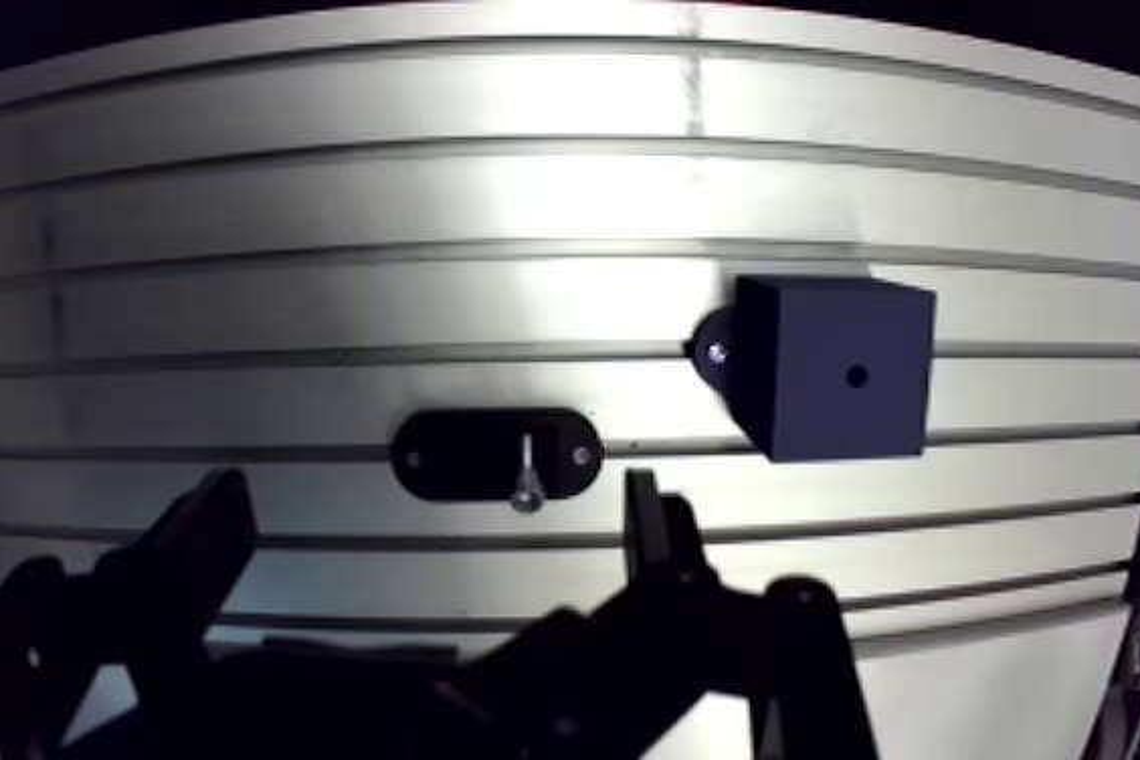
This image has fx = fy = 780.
### Which side of centre would the dark block at (831, 334) appear on in a copy of this photo wrongly mirrored left-to-right twice, left or right?
right

### Would turning the camera right reduce the error in centring the dark block at (831, 334)?
yes

